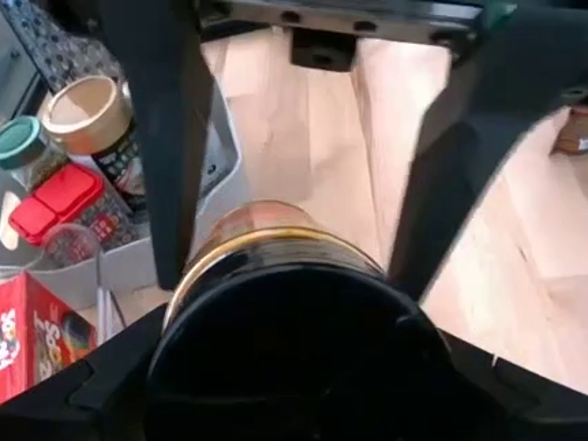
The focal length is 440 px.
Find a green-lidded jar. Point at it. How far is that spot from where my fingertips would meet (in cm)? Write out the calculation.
Where the fingertips would meet: at (277, 327), depth ≈ 11.0 cm
Green-lidded jar: at (19, 149), depth ≈ 31.4 cm
Ahead = object depth - fingertip depth = 31.4 - 11.0 = 20.4 cm
Right of the fingertips ≈ -16.5 cm
Down from the fingertips ≈ -9.1 cm
Distance = √(ahead² + right² + down²) = √(20.4² + (-16.5)² + (-9.1)²) = 27.8 cm
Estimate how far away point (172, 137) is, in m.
0.108
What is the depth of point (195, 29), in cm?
10.7
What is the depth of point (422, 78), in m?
0.394
